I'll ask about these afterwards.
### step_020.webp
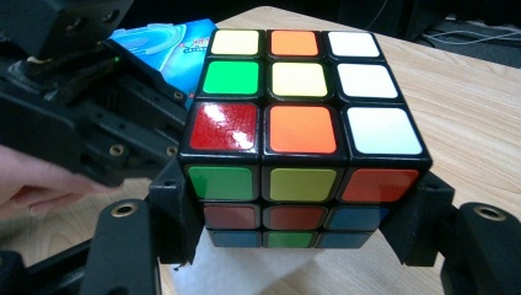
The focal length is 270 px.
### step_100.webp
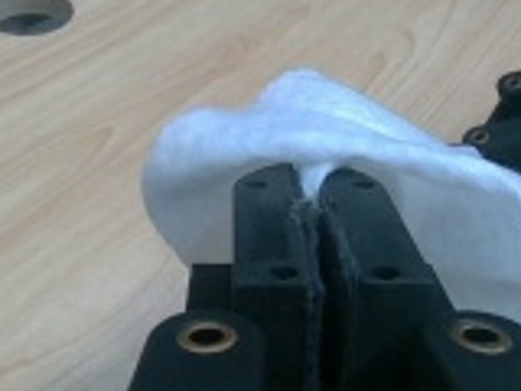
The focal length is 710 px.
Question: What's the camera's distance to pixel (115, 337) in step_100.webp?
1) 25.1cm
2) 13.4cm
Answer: 1)

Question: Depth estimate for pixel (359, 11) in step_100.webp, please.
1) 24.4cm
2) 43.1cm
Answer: 2)

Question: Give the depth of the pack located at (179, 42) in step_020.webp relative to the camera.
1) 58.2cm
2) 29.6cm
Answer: 2)

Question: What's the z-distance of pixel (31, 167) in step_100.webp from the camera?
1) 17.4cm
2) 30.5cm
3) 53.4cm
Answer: 2)

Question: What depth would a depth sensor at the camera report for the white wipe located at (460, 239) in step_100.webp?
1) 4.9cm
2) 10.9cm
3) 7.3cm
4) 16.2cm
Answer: 2)

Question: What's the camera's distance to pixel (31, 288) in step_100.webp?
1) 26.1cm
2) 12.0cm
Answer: 1)

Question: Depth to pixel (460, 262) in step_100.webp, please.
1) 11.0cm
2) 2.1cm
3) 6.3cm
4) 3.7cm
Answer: 1)

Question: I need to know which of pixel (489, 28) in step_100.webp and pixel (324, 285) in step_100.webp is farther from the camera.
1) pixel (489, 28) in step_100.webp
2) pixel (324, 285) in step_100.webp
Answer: 1)

